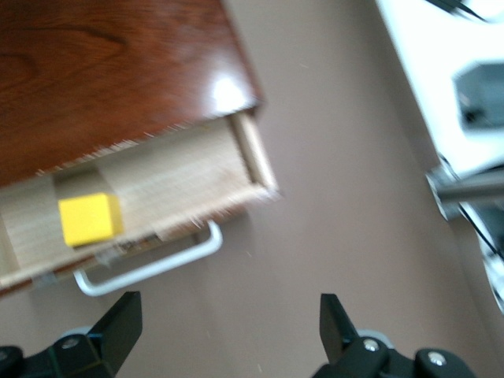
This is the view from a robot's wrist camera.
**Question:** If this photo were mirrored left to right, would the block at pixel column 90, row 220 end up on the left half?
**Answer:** no

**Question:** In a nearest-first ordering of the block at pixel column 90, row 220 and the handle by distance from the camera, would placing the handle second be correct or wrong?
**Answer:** correct

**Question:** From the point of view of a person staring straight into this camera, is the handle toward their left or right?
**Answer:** right

